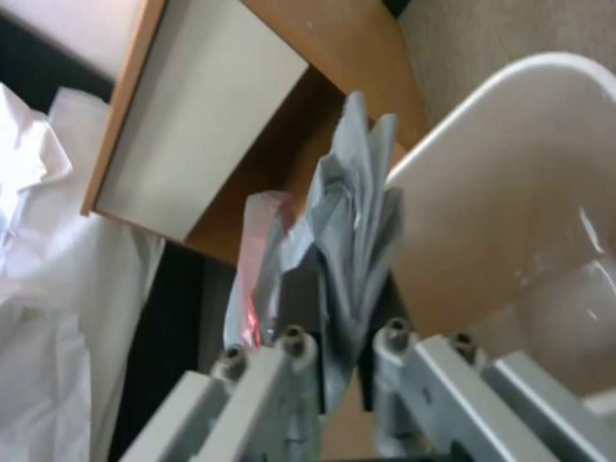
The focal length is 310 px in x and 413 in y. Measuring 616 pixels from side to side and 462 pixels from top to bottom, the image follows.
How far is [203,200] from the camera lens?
1.637 ft

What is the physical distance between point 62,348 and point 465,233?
504 millimetres

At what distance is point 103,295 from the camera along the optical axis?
508 millimetres

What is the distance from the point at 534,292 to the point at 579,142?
0.21 m

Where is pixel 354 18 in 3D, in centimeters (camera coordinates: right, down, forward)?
(7.0, -24.5, 48.0)

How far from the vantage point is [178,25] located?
0.31m

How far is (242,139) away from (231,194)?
28.5cm

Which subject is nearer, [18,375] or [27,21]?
[18,375]

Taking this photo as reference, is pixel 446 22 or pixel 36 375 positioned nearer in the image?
pixel 36 375

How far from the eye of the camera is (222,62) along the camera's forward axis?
1.125 feet

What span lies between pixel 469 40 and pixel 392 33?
141 mm

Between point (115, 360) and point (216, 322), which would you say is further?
point (216, 322)

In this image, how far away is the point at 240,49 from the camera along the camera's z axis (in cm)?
33.6

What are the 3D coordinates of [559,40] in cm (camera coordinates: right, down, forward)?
(34.0, -19.3, 42.0)

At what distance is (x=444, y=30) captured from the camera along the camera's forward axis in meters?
0.57

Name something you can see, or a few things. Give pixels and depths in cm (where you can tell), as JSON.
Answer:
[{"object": "trash can", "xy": [513, 160], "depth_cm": 22.7}, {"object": "garbage bag", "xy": [354, 212]}]

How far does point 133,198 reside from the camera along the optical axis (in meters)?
0.48

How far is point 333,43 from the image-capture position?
39.1cm
